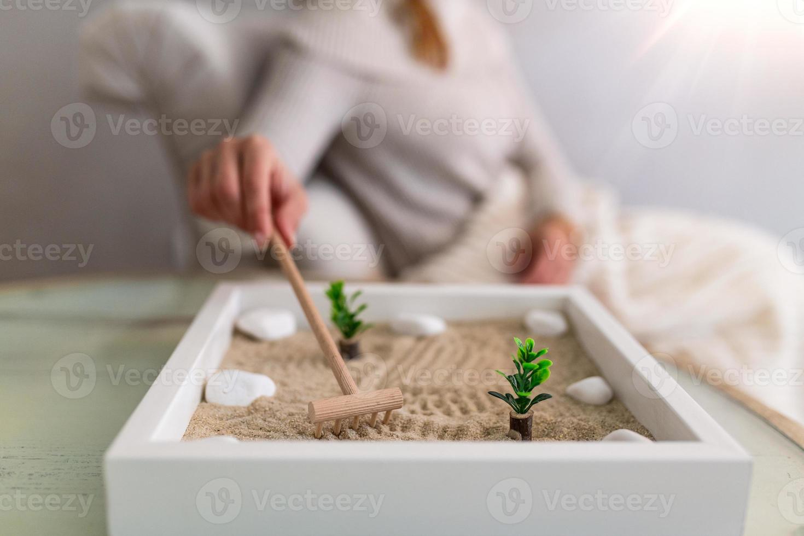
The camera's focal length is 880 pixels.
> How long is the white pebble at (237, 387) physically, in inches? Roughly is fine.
Approx. 1 inch
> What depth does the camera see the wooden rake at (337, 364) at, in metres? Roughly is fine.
Approx. 0.36 metres
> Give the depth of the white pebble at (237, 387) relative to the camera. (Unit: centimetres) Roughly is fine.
Approx. 36 centimetres
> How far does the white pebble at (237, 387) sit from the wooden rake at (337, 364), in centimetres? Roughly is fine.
Approx. 4 centimetres
